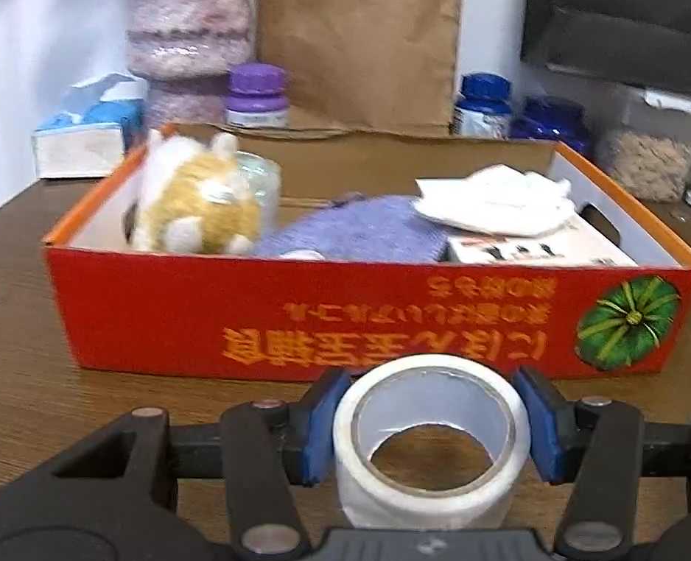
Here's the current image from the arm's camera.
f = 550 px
sensor-to-pixel (114, 198) distance (meters) = 0.299
sensor-to-pixel (335, 512) distance (meters) = 0.193
sensor-to-pixel (48, 394) distance (meters) = 0.243
sensor-to-pixel (320, 113) distance (meters) = 0.539
sensor-to-pixel (499, 82) distance (meters) = 0.526
sensor-to-pixel (644, 24) distance (meters) = 0.422
range to pixel (550, 433) (meters) = 0.104
estimated 3D distance, pixel (48, 394) to pixel (550, 433) (meters) = 0.238
